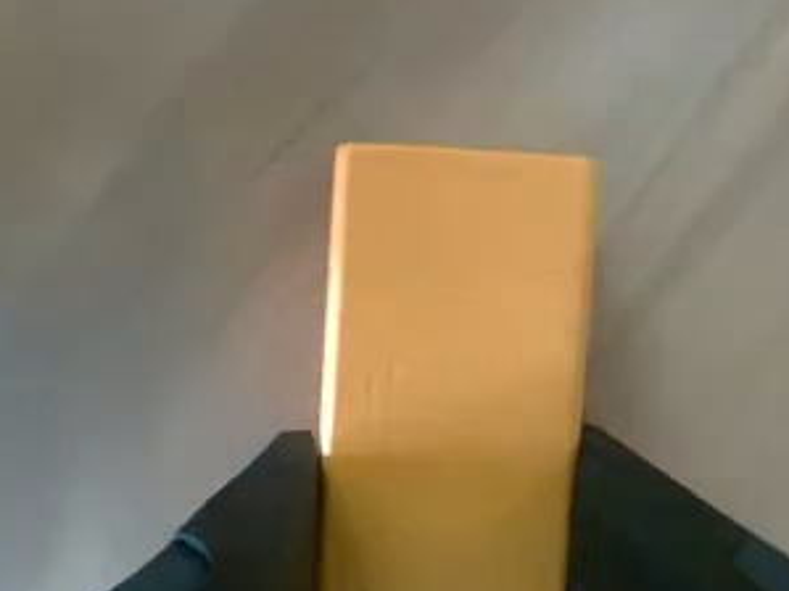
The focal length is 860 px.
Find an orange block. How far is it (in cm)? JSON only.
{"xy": [463, 225], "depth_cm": 9.2}
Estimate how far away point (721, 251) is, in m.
0.12
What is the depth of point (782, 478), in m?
0.12
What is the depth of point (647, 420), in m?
0.12
